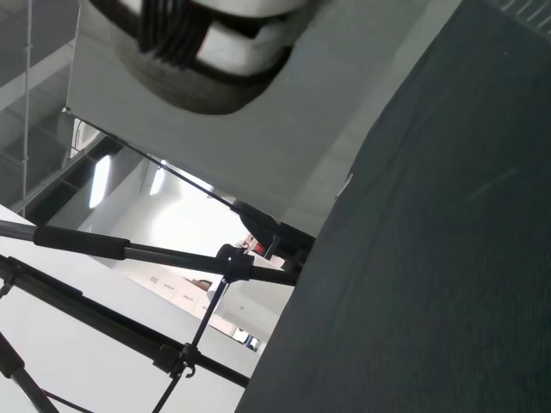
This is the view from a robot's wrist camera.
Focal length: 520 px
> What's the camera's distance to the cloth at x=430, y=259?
approximately 25.6 centimeters
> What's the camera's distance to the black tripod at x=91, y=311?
approximately 80.8 centimeters
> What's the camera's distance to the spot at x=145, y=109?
approximately 182.5 centimeters
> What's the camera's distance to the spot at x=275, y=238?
approximately 300.2 centimeters
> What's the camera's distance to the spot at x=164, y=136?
approximately 190.1 centimeters
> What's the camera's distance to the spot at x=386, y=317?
approximately 26.9 centimeters
